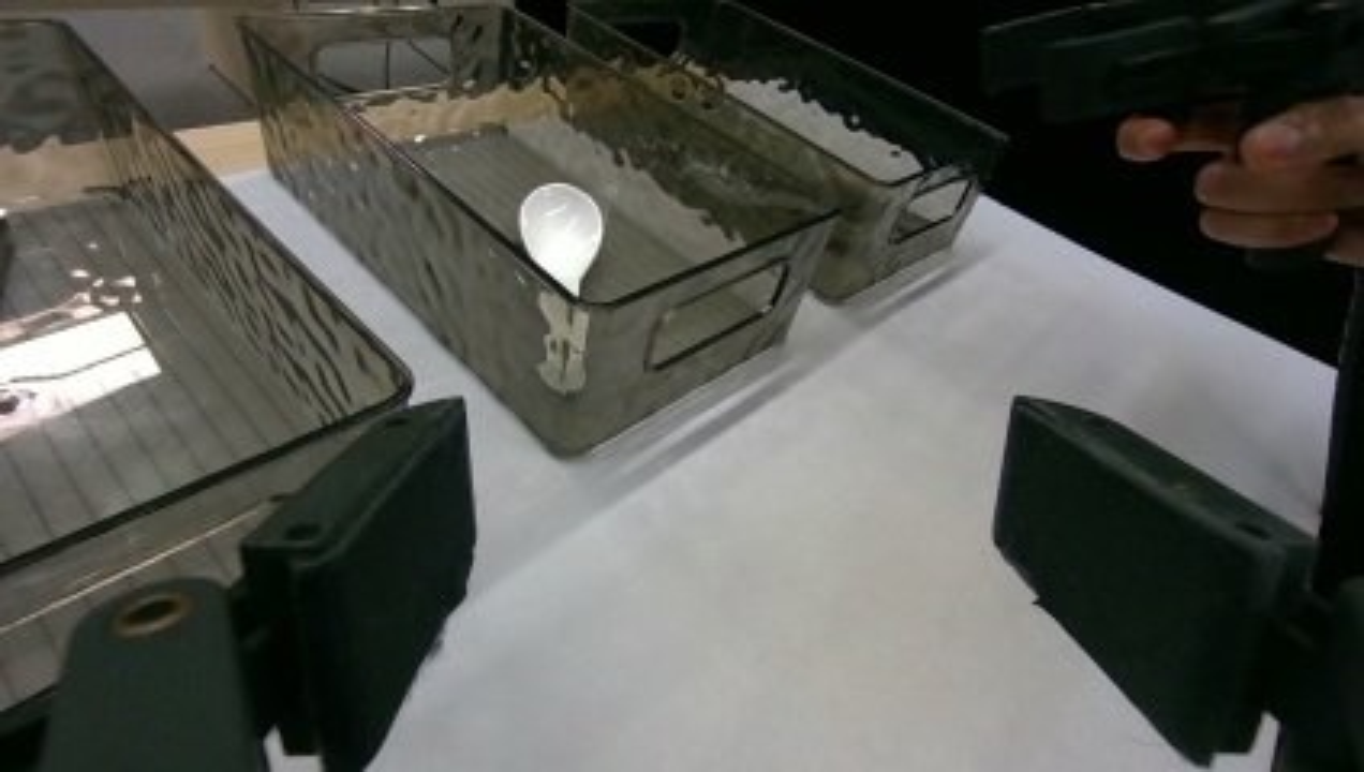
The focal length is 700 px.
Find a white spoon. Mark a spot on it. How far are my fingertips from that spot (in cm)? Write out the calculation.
Where the fingertips would meet: pixel (741, 433), depth ≈ 11.4 cm
White spoon: pixel (561, 217), depth ≈ 35.8 cm
Ahead = object depth - fingertip depth = 35.8 - 11.4 = 24.4 cm
Right of the fingertips ≈ -7.1 cm
Down from the fingertips ≈ -9.5 cm
Distance = √(ahead² + right² + down²) = √(24.4² + (-7.1)² + (-9.5)²) = 27.1 cm
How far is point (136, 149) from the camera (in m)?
0.277
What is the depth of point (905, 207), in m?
0.369
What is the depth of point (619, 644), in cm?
22.1
